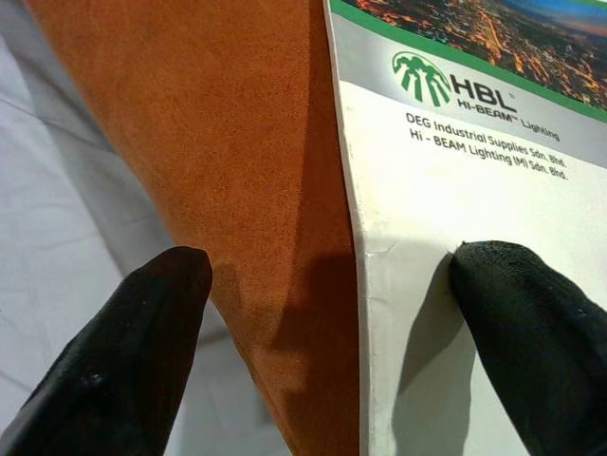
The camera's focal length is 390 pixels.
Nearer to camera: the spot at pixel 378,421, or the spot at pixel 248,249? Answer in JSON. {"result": "spot at pixel 378,421"}
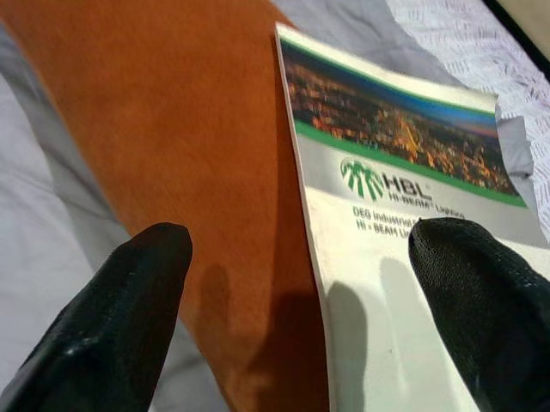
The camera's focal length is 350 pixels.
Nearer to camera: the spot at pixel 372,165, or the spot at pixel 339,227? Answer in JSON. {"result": "spot at pixel 339,227"}
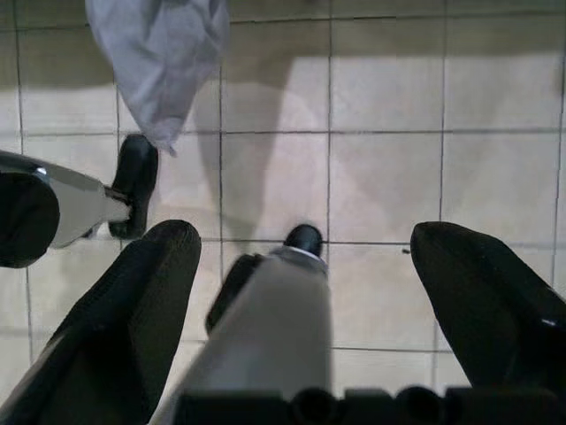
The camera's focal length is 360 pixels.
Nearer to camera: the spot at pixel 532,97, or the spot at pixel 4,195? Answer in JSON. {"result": "spot at pixel 4,195"}
